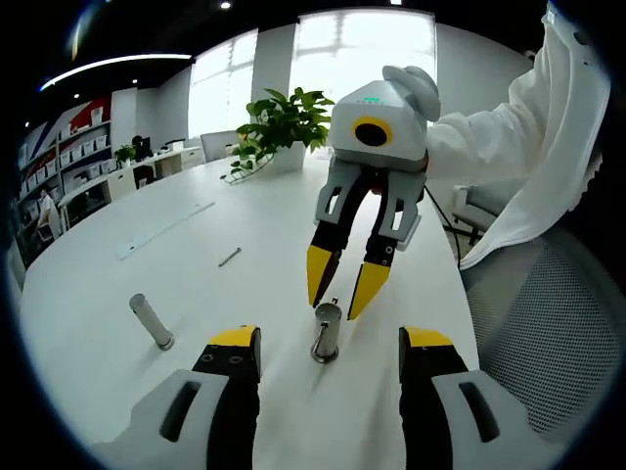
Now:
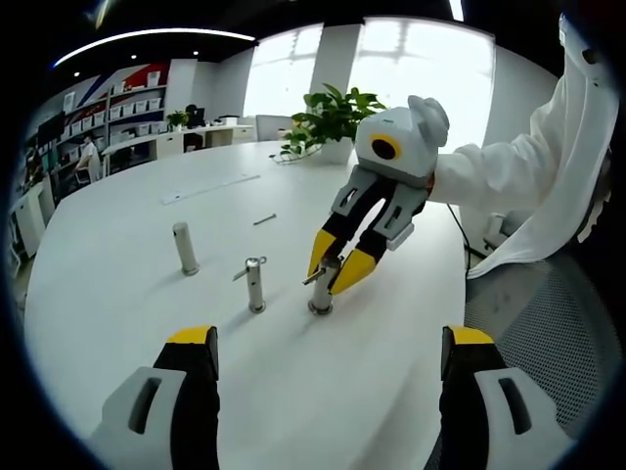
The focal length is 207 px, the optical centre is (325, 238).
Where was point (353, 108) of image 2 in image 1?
[299, 109]
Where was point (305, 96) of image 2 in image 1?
[248, 106]
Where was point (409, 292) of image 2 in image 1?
[409, 303]
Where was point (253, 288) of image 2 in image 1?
hidden
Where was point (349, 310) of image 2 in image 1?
[355, 346]
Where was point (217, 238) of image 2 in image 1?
[184, 292]
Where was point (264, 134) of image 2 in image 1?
[212, 154]
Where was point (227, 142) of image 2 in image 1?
[177, 169]
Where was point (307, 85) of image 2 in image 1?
[248, 95]
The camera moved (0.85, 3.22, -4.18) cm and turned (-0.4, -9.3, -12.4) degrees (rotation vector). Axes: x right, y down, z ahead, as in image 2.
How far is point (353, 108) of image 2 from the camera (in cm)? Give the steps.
Match in image 1: (299, 109)
Lens distortion: too large to triangulate
Depth by eye ≈ 78.0 cm
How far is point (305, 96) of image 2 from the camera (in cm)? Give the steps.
Match in image 1: (248, 106)
Lens distortion: too large to triangulate
Depth by eye ≈ 75.6 cm
